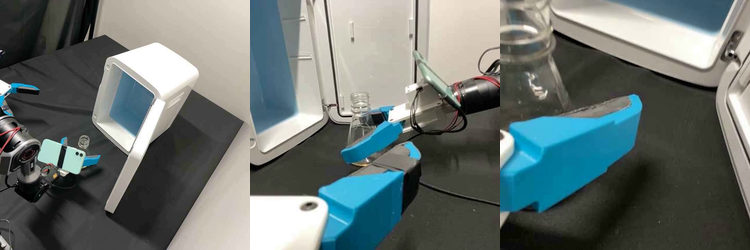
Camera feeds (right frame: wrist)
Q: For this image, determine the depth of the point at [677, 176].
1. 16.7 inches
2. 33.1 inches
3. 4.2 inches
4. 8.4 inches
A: 4. 8.4 inches
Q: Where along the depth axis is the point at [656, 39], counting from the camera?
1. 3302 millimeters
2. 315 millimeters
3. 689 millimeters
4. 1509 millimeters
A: 2. 315 millimeters
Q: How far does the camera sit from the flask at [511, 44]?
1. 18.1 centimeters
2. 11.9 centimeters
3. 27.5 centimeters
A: 2. 11.9 centimeters
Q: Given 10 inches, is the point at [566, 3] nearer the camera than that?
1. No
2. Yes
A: 1. No
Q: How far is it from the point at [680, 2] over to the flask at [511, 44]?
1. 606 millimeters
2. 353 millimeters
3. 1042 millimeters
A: 2. 353 millimeters
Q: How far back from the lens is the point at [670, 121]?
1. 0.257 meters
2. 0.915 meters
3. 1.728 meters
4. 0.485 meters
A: 1. 0.257 meters
